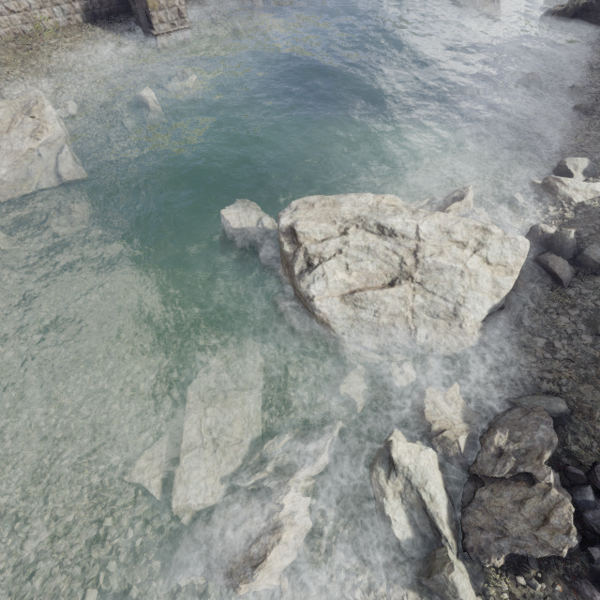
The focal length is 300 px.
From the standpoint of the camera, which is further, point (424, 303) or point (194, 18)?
point (194, 18)

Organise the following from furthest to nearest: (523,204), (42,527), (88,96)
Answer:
(88,96), (523,204), (42,527)

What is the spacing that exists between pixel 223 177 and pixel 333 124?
695 centimetres

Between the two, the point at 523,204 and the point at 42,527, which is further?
the point at 523,204

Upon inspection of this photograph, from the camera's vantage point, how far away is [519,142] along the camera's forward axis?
1364 cm

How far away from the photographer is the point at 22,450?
26.3 feet

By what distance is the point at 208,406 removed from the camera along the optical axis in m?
8.41

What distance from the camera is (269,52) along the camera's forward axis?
59.2 feet

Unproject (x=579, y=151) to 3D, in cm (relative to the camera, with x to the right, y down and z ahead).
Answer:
(1154, -613, 1238)

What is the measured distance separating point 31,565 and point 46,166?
13.0m

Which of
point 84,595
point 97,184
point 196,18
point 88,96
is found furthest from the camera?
point 196,18

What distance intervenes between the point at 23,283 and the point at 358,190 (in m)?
13.1

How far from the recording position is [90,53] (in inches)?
600

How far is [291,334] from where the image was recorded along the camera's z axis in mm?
9664

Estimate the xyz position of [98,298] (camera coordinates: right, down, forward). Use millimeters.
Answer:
(-6881, -48, 10266)

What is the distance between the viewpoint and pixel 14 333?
373 inches

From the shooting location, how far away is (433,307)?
8305 mm

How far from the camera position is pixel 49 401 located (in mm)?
8648

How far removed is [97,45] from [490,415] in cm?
2361

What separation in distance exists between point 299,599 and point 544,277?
10.7 metres

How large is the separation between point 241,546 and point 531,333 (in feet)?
29.7

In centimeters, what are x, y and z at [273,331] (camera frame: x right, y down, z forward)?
(-88, 104, 991)

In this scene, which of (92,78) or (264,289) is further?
(92,78)
